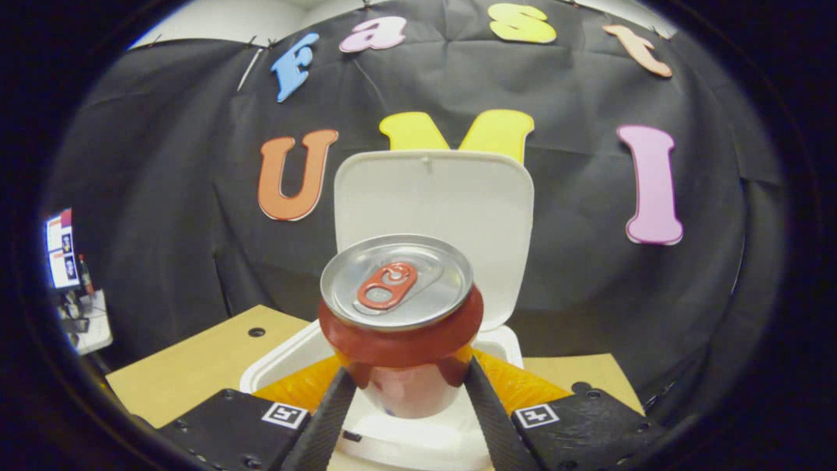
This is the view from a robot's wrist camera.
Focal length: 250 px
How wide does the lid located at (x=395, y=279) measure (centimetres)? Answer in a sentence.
The breadth of the lid located at (x=395, y=279) is about 5.4 centimetres.
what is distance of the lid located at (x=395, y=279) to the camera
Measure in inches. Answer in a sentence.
The distance from the camera to the lid located at (x=395, y=279) is 3.4 inches.
